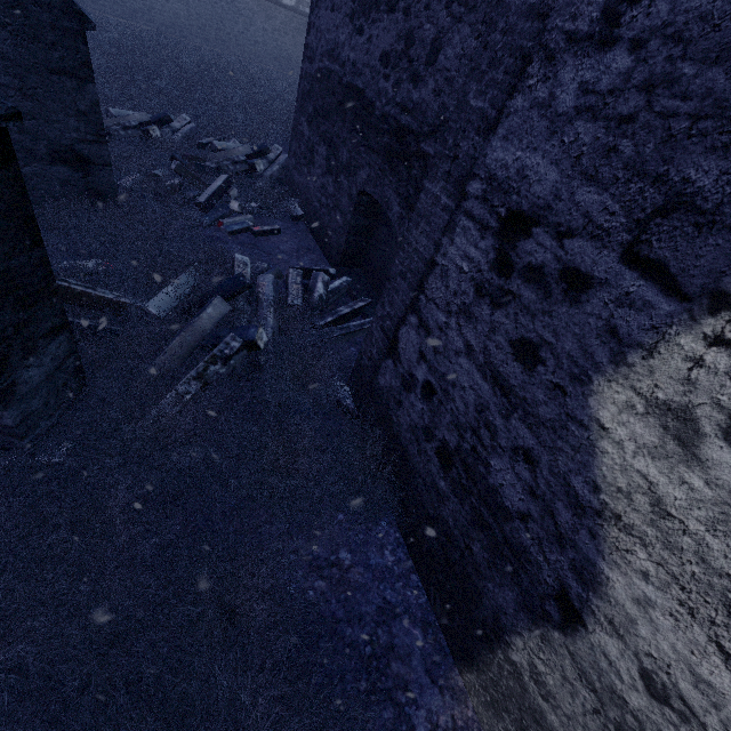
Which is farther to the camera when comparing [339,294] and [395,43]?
[339,294]

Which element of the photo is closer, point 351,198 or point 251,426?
point 251,426

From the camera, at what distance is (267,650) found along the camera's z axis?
1.99m

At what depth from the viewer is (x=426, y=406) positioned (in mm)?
2729

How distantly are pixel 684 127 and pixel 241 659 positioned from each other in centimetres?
313

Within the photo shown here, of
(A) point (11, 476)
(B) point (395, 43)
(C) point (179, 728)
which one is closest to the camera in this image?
(C) point (179, 728)

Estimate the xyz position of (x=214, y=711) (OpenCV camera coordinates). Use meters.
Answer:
(-0.79, 1.81, 1.91)

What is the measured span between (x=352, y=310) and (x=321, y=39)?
14.8ft

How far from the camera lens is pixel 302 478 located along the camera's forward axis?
2947 millimetres

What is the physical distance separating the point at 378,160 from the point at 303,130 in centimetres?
311

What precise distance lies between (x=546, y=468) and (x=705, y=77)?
1.65m

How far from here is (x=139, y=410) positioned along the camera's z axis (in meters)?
2.89

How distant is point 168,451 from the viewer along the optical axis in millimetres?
2738

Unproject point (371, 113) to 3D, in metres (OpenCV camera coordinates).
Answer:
(0.08, -3.18, 4.62)

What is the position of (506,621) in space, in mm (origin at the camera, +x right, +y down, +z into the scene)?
(822, 1494, 2129)

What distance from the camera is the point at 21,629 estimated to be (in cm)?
181

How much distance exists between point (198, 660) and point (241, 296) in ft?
10.8

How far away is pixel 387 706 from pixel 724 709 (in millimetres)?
1767

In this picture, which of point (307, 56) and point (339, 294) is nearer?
point (339, 294)

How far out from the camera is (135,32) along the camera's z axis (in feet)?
46.0

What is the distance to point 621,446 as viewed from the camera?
1.54 metres

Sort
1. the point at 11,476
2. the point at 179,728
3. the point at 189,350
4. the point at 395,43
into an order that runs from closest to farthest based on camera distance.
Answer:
the point at 179,728 < the point at 11,476 < the point at 189,350 < the point at 395,43

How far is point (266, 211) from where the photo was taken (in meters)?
6.53
